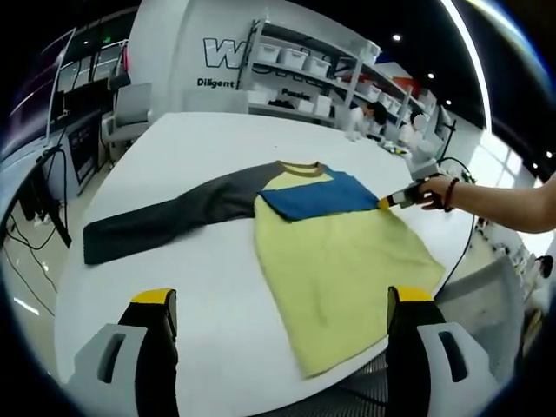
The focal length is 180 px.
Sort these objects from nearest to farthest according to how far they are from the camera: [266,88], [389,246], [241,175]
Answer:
[389,246] < [241,175] < [266,88]

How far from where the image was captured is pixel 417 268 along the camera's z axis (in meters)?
0.271

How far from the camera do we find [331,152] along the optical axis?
69.9 cm

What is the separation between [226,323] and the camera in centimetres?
15.4

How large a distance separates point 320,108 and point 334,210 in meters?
2.458

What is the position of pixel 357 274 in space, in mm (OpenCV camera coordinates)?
(109, 95, 240)

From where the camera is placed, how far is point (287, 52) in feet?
5.258

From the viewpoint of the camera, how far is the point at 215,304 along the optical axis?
0.550ft

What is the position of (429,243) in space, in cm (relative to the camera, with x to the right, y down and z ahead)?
(37.3, 8.9, 35.0)

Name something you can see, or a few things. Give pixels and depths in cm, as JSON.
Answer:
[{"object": "dark grey sleeve", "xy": [165, 217], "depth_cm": 23.0}, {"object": "yellow shirt", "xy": [339, 261], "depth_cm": 25.4}, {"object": "shelves", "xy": [304, 74], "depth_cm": 182.4}, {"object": "white bench", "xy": [200, 148], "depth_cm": 46.9}]

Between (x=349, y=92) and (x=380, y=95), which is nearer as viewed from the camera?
(x=349, y=92)

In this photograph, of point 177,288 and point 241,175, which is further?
point 241,175

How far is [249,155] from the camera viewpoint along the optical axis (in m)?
0.484

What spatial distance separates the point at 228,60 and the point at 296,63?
95.5 centimetres

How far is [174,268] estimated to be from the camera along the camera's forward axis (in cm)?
18.6

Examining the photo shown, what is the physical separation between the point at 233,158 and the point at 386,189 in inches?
18.83

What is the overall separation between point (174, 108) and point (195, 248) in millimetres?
2598

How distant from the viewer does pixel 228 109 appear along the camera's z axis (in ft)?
3.399
